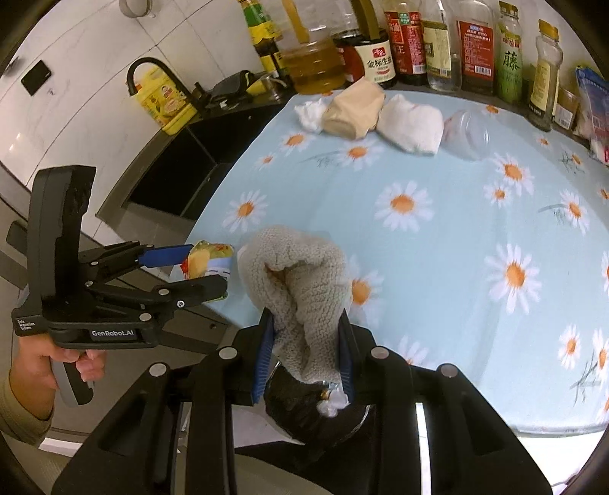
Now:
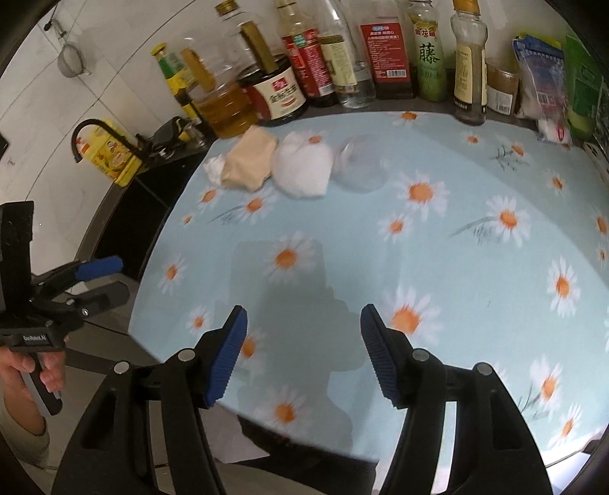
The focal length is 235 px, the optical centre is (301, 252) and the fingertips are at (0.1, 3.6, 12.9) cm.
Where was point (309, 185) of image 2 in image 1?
[424, 141]
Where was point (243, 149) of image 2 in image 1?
[351, 97]
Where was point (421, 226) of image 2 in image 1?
[518, 198]
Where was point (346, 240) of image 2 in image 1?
[460, 196]
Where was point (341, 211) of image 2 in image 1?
[451, 171]
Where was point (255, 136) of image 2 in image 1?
[366, 88]
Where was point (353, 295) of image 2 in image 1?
[472, 246]
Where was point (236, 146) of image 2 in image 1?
[343, 93]
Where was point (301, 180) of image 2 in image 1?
[417, 135]
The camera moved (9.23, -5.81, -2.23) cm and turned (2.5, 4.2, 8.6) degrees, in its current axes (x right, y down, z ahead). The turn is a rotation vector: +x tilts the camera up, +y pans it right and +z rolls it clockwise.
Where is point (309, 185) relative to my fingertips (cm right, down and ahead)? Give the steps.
Match in image 1: (424, 141)
Lens distortion: too large to triangulate
Estimated depth ≈ 24.8 cm
Right of the camera ≈ 0.8 cm
Down from the camera ≈ -7.3 cm
Offset = (right, down, depth) - fingertips = (0.8, -7.3, 24.8) - (0.1, 3.6, 12.9) = (0.7, -10.9, 11.9) cm
Between the fingers? no
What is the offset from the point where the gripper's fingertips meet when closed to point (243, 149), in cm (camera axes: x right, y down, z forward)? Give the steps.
Match in image 1: (351, 97)
Lens distortion: too large to triangulate
Estimated depth ≈ 27.7 cm
Right of the camera ≈ -7.5 cm
Down from the camera ≈ -13.3 cm
Offset = (right, down, depth) - fingertips = (-7.5, -13.3, 27.7) - (0.1, 3.6, 12.9) = (-7.6, -16.9, 14.8) cm
Between the fingers? no
